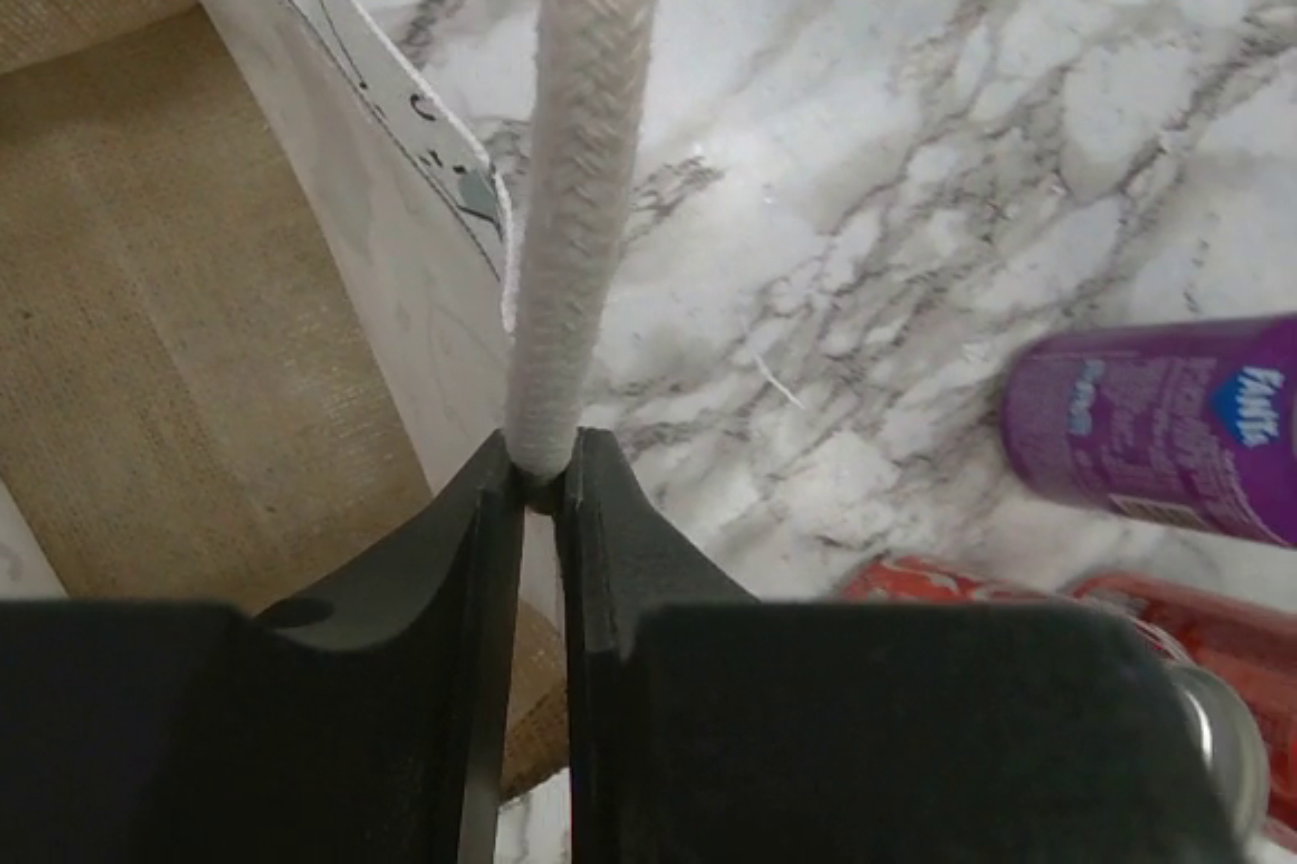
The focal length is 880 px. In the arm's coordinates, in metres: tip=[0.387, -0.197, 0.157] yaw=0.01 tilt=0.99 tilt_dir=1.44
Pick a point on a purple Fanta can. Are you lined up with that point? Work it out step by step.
Purple Fanta can: at (1159, 423)
Going straight down, the gripper lands at: (548, 448)
Gap right in the image ≈ 0.185 m
Gap up in the image ≈ 0.002 m
Image right, in the arm's axes = (cos(yaw), sin(yaw)) = (cos(0.01), sin(0.01)) = (1.000, 0.010)
Image up, in the arm's axes = (-sin(yaw), cos(yaw)) = (-0.010, 1.000)
Move = gap right × image right + gap up × image up = 0.185 × (1.000, 0.010) + 0.002 × (-0.010, 1.000) = (0.185, 0.004) m
Goal = tip + move = (0.387, -0.197) + (0.185, 0.004) = (0.572, -0.193) m
Length of the move = √(0.185² + 0.004²) = 0.185 m
Lined up (within 0.02 m)? 0.185 ≥ 0.02, so no
